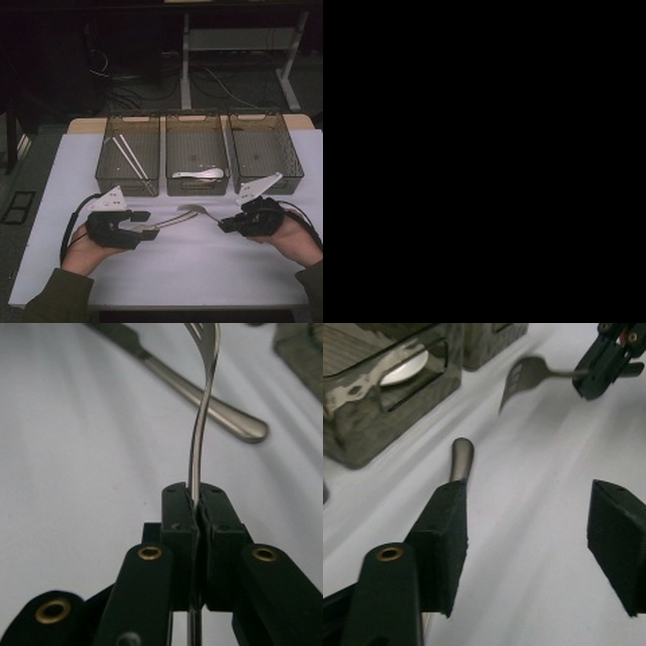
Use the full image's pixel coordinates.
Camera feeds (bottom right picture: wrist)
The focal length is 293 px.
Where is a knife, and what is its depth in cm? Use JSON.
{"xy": [461, 458], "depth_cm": 23.3}
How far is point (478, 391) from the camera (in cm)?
30.3
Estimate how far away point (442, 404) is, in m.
0.280
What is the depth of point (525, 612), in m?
0.172
